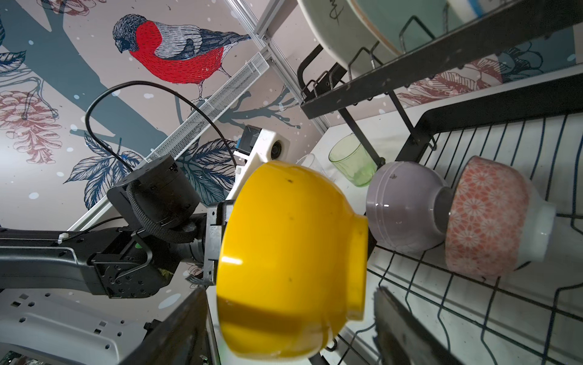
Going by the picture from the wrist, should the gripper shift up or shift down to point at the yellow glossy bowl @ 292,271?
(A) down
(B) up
(B) up
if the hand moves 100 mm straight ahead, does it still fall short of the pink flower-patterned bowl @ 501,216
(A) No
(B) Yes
(A) No
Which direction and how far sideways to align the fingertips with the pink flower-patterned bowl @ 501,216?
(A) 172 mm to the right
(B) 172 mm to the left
(A) 172 mm to the right
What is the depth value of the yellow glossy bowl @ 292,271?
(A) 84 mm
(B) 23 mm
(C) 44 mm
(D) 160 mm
(A) 84 mm
